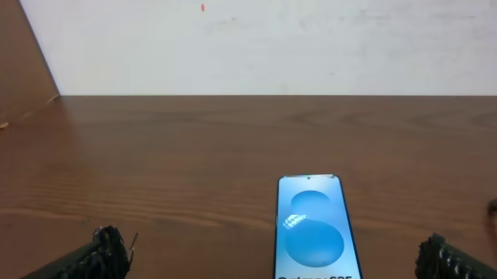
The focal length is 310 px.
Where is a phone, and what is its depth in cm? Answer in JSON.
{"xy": [317, 268], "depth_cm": 26.7}
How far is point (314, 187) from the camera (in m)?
0.358
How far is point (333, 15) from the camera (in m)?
0.529
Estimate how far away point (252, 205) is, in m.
0.350
